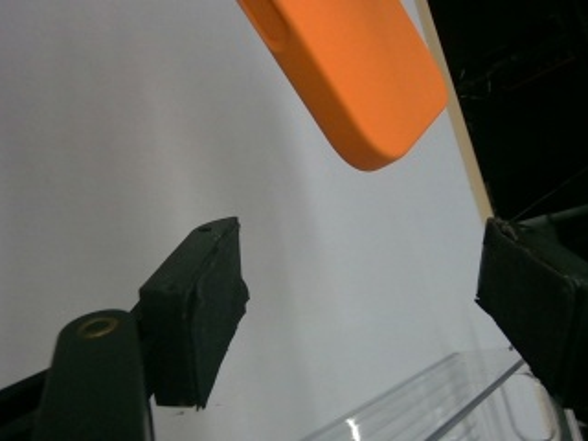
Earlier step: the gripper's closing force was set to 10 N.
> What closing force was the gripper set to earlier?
The gripper's closing force was set to 10 N.
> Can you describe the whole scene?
The camera looks past two dark, padded gripper jaws at a plain, whitish surface. A smooth orange object with rounded corners enters from the top, and a transparent plastic item sits at the bottom right. Beyond the surface's light tan edge on the right, the background is mostly black.
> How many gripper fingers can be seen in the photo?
Two
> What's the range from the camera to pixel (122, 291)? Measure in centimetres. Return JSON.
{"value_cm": 18.0}
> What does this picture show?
A wrist-camera view shows two dark gripper fingers over a pale surface, with a smooth orange object at the top and a clear plastic item at the bottom.
